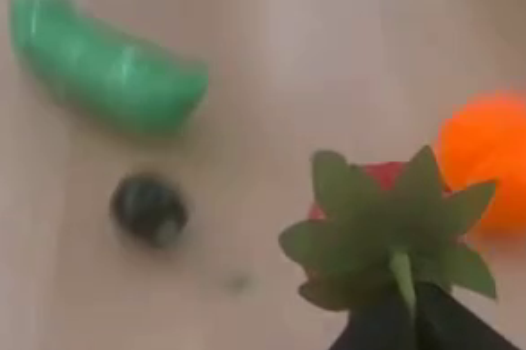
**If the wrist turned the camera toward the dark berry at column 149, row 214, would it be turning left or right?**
left

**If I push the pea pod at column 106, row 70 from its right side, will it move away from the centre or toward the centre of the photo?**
away from the centre

